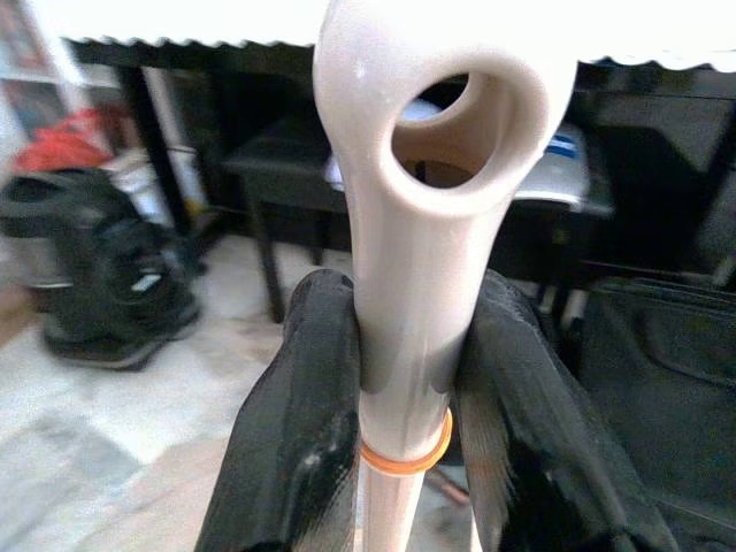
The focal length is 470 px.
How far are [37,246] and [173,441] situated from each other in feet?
1.540

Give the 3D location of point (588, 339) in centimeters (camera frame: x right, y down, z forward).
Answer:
(37.1, 11.8, 82.0)

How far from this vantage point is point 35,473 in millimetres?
883

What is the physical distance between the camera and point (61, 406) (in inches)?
38.74

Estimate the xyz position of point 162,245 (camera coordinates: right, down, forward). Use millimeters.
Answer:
(-481, -61, 1035)

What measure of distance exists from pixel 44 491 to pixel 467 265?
43.20 inches

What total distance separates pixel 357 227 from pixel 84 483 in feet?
3.452

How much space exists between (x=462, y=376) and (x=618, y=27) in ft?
2.375

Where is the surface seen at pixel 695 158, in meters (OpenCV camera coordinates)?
(0.633, -0.229, 0.928)

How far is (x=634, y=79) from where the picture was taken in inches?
26.26

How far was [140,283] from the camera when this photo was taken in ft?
3.250

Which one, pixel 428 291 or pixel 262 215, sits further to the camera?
pixel 262 215

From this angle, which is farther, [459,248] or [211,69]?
[211,69]

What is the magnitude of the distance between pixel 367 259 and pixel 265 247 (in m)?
0.974

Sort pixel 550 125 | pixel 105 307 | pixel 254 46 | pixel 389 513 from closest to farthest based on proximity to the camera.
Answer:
1. pixel 550 125
2. pixel 389 513
3. pixel 254 46
4. pixel 105 307

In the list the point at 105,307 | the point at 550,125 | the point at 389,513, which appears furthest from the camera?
the point at 105,307

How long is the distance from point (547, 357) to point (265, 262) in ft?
3.319

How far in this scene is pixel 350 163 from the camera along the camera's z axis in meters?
0.060

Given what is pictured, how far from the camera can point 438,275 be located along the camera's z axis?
67 mm

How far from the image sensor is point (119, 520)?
821mm

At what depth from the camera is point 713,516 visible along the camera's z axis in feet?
1.828

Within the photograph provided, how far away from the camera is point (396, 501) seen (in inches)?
4.92

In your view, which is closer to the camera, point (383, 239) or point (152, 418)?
point (383, 239)
